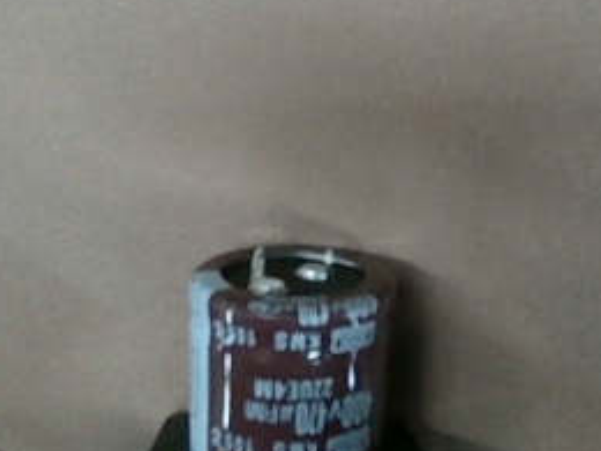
> Estimate the distance that separates the maroon electrolytic capacitor near (290, 429) and pixel (216, 119). Report lengths in cm.
5.0
> which is nearer, pixel (119, 426) or the maroon electrolytic capacitor near (290, 429)
maroon electrolytic capacitor near (290, 429)
> Compute the depth of pixel (24, 176) in camera coordinates. Report lengths in cm.
15.3
> What is the distance between the camera and pixel (216, 119)? Report lengths in cm.
14.5
